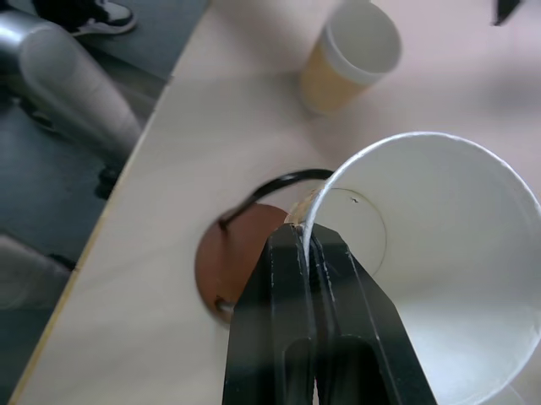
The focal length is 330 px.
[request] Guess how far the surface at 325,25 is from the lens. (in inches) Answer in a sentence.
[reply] The camera is 10.4 in from the surface at 325,25.
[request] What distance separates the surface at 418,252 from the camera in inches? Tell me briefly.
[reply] Roughly 5.3 in from the viewpoint.
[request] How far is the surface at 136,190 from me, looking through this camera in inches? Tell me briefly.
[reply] Close to 10.6 in.
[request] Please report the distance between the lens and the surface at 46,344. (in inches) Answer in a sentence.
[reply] I'd say 8.9 in.
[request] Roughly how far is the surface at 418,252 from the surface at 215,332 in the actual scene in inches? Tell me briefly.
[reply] Roughly 7.1 in.
